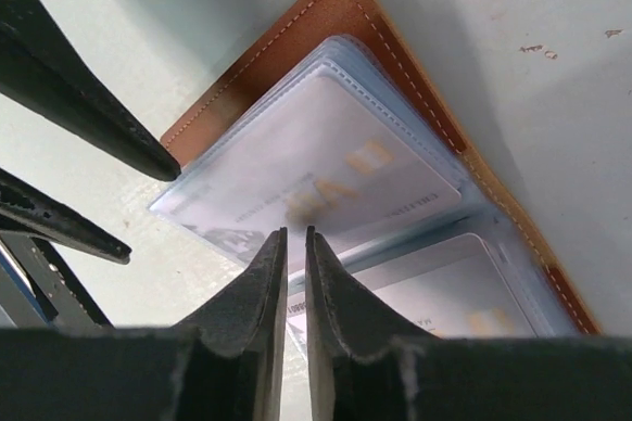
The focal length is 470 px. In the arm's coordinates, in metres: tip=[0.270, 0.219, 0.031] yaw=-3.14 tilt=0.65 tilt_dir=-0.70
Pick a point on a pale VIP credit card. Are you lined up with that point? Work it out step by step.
Pale VIP credit card: at (314, 165)
Where the gripper would land if it went straight down: (325, 210)
Offset right in the image ≈ 0.008 m, ignoring height (the point only appears left of the landing spot because of the viewpoint)
Offset up in the image ≈ 0.030 m
Image right, in the arm's axes = (cos(yaw), sin(yaw)) = (cos(-3.14), sin(-3.14)) = (-1.000, -0.002)
Image up, in the arm's axes = (-sin(yaw), cos(yaw)) = (0.002, -1.000)
Move = offset right × image right + offset up × image up = 0.008 × (-1.000, -0.002) + 0.030 × (0.002, -1.000) = (-0.008, -0.030) m
Target = tip + move = (0.270, 0.219) + (-0.008, -0.030) = (0.262, 0.189) m
Distance to move = √((-0.008)² + (-0.030)²) = 0.031 m
Lined up (within 0.02 m)? 0.031 ≥ 0.02, so no
